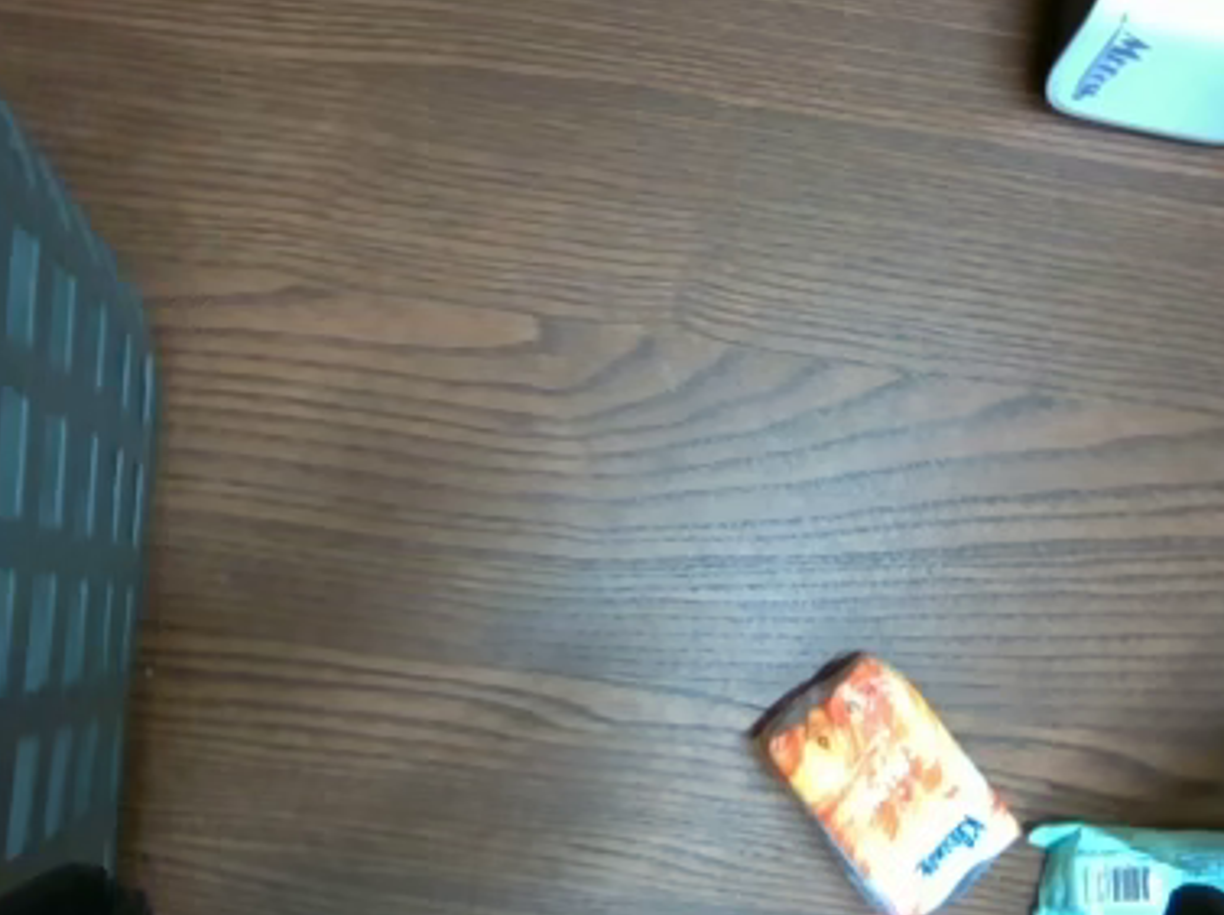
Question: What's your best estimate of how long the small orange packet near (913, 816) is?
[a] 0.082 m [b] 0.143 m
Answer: [a]

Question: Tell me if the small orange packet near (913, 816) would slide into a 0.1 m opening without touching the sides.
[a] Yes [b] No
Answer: [a]

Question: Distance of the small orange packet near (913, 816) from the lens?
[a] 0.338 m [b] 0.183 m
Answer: [a]

